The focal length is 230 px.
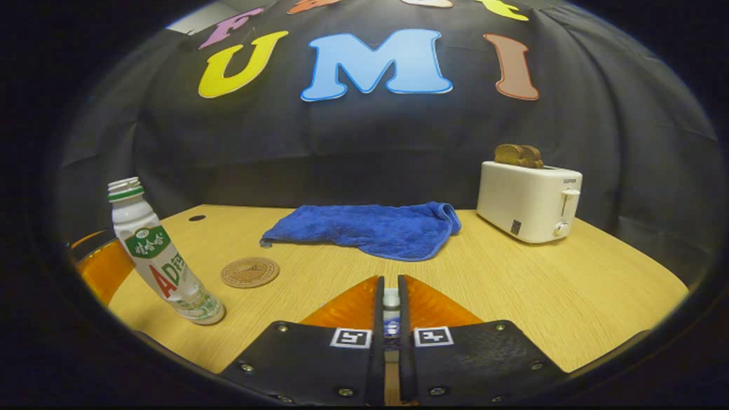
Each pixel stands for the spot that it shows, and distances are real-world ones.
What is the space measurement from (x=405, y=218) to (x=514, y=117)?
0.424 meters

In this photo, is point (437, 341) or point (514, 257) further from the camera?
point (514, 257)

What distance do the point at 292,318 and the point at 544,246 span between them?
413mm

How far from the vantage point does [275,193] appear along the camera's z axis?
2.014ft

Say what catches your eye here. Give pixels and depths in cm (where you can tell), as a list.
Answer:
- white toaster [528, 200]: 30.5 cm
- blue towel [365, 229]: 43.3 cm
- tabletop [558, 290]
- white teapot lid knob [390, 301]: 11.0 cm

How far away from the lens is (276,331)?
0.224 feet

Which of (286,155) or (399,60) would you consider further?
(286,155)

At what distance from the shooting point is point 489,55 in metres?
0.404

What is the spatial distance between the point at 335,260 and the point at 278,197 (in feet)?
1.192

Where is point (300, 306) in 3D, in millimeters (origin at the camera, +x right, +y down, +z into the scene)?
(-75, 133, 225)

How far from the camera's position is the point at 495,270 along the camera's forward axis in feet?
0.881

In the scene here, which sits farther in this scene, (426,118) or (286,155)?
(286,155)

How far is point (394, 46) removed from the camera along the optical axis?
435mm

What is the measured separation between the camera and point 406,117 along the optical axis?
490mm

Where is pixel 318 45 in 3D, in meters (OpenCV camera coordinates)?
(-0.137, -0.500, 0.460)

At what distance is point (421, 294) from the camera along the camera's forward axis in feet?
0.362

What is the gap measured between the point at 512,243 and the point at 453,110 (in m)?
0.372

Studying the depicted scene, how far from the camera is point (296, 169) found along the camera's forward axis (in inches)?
22.82
